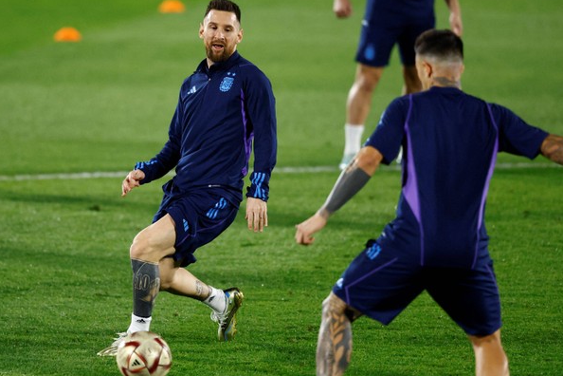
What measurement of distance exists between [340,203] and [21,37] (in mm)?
34904

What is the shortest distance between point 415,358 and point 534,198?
8342mm

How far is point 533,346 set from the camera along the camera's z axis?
1308 cm

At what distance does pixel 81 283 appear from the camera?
1575cm

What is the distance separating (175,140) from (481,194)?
149 inches

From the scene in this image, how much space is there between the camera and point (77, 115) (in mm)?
30002

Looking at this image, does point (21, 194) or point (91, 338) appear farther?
point (21, 194)

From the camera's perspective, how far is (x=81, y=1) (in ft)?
178

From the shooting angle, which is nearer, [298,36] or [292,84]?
[292,84]

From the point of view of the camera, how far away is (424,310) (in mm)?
14586

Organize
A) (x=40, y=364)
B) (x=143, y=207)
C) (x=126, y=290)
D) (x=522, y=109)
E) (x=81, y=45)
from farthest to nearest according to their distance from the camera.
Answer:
(x=81, y=45)
(x=522, y=109)
(x=143, y=207)
(x=126, y=290)
(x=40, y=364)

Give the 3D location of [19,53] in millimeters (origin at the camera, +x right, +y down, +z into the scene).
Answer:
(-4445, -2275, 40690)

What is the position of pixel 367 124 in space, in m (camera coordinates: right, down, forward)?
(1.00, -0.74, 28.01)

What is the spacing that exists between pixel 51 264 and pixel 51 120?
12787mm

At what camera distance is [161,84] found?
34438 millimetres

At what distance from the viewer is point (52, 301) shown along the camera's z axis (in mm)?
14862

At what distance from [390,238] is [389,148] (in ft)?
1.32

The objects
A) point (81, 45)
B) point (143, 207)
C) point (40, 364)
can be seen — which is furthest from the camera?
point (81, 45)

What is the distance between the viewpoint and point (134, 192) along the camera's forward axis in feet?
71.5

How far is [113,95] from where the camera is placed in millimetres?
32939

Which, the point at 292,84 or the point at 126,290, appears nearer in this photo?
the point at 126,290

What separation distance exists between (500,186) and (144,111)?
931cm

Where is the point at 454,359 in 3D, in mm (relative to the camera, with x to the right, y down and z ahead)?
(913, 903, 12656)
